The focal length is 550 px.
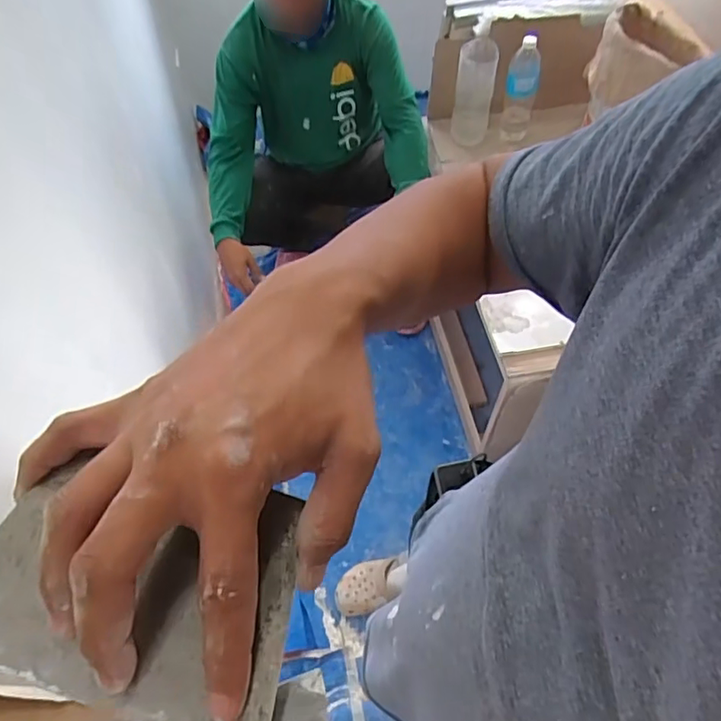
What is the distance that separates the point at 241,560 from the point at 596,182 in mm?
258

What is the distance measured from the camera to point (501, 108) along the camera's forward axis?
5.338 ft

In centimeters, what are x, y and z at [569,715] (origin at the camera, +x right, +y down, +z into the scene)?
(11.2, 19.0, 28.0)

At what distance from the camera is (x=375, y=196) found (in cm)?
168.0

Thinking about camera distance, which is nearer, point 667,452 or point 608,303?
point 667,452

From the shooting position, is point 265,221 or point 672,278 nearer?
point 672,278

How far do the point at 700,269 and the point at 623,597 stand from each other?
0.510ft

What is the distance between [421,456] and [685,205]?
1.36 m

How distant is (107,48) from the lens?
1.17 meters

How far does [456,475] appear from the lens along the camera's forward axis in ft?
2.20

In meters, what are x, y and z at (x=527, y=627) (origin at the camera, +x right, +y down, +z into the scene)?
(0.097, 0.156, 0.308)

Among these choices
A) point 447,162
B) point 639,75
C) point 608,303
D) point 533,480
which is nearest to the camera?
point 608,303

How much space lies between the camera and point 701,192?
0.23 m

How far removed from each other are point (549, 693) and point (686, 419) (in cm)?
17.7

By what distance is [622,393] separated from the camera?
25.2 cm

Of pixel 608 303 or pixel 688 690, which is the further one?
pixel 608 303

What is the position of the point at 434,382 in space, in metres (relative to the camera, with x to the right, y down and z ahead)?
(0.231, 0.071, 1.668)

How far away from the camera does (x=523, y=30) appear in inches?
56.62

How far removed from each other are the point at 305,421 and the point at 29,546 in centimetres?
13.0

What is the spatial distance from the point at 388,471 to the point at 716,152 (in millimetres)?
1324

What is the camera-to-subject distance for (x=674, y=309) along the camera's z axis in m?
0.23

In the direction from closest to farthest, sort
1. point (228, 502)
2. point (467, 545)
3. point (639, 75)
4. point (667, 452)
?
point (228, 502) < point (667, 452) < point (467, 545) < point (639, 75)

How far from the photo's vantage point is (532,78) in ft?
4.66
